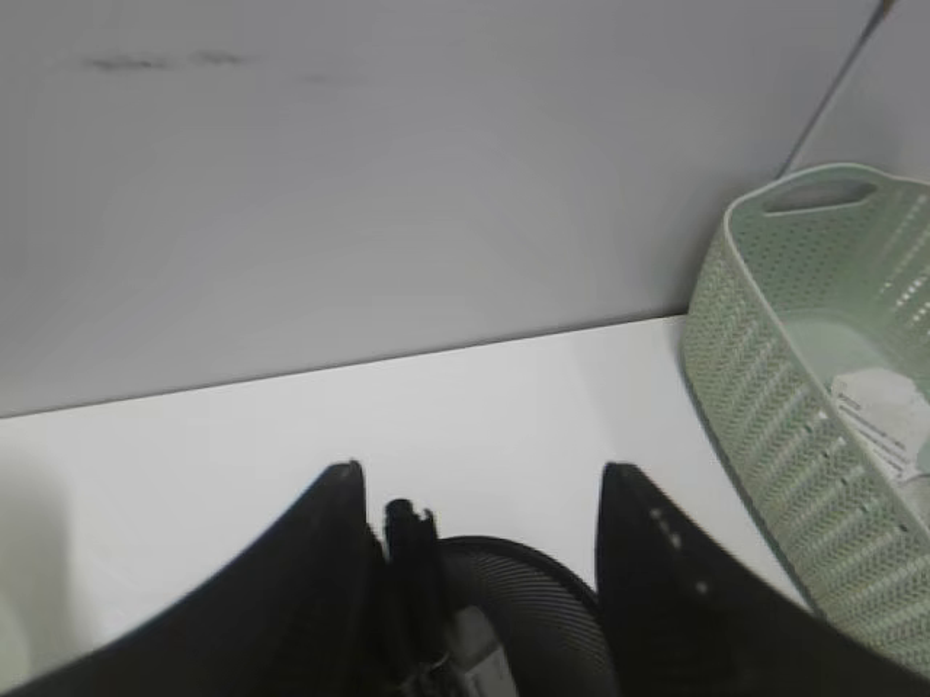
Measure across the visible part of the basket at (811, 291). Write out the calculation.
Real span ≈ 18.5 cm
Edges: (805, 172), (805, 591)
Span in pixels = 591 - 172 = 419 px
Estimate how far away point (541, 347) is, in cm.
36.5
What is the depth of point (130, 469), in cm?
29.5
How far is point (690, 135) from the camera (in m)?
0.29
